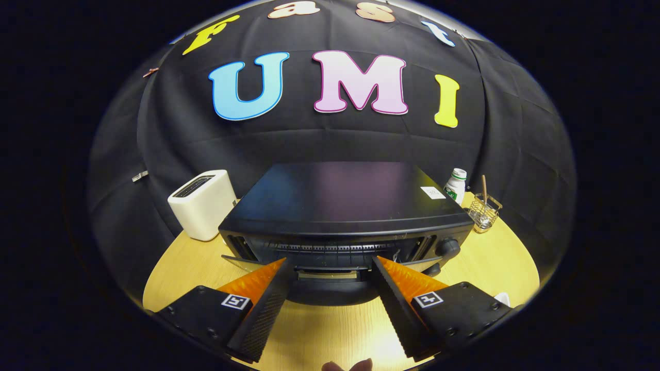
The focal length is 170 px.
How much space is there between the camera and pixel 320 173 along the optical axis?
0.296 meters

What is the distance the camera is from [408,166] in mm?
329

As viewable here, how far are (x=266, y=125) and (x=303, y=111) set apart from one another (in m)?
0.143

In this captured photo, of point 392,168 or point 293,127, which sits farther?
point 293,127

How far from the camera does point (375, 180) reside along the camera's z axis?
0.871ft

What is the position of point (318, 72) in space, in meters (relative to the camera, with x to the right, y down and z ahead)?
(-0.054, -0.474, 0.442)

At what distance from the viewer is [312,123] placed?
21.58 inches

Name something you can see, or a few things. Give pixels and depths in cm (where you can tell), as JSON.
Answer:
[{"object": "control knob", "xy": [447, 247], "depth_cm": 16.6}, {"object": "white bottle", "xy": [456, 184], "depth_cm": 32.7}, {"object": "small wire basket", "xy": [484, 210]}, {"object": "door handle", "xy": [330, 269]}]

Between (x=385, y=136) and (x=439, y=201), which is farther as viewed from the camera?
(x=385, y=136)

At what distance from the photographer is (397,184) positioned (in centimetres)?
25.2

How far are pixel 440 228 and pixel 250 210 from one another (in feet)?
0.747

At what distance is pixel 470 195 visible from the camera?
1.796ft

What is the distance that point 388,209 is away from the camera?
0.631 ft

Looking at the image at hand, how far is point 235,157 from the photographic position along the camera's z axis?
57.3 cm

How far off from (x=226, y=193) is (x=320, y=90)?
50.1 cm

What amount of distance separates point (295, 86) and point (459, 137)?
0.774m

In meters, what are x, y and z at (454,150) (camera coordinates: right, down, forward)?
(0.587, -0.237, 0.656)

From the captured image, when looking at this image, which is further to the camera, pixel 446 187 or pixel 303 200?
pixel 446 187
